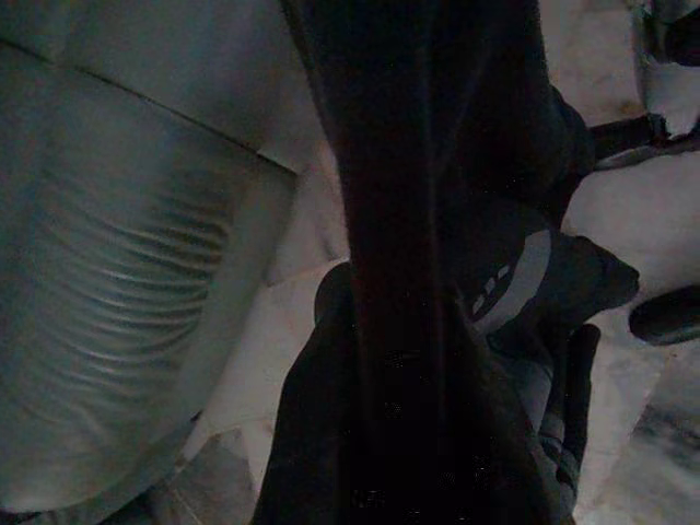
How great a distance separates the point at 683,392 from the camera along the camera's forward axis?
1.968 feet

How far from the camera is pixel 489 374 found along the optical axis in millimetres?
65

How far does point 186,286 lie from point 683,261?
66.0cm

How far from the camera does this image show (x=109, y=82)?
1.585ft

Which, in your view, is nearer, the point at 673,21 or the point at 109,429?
the point at 673,21

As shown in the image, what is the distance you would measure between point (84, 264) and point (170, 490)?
67.5cm

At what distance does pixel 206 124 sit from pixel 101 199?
136 millimetres

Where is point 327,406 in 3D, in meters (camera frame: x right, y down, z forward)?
(-0.004, 0.020, 0.061)

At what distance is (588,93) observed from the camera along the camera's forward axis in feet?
2.116

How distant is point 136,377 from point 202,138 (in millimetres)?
301

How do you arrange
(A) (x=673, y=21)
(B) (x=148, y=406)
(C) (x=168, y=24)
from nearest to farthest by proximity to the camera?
(A) (x=673, y=21)
(C) (x=168, y=24)
(B) (x=148, y=406)

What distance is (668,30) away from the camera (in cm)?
34.2

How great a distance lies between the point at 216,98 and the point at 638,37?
0.409m

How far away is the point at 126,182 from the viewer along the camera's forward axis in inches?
18.20

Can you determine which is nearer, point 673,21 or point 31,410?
point 673,21

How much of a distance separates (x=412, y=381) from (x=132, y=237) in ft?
1.602

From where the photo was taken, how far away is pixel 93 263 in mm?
474

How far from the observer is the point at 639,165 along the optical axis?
0.621 meters

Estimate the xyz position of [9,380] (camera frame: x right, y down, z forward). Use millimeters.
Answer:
(-397, 134, 510)

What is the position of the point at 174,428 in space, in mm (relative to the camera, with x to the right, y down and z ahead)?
(-297, 273, 735)

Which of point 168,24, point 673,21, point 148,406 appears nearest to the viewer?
point 673,21

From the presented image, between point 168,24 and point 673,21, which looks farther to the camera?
point 168,24

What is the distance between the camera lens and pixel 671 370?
60.5 centimetres
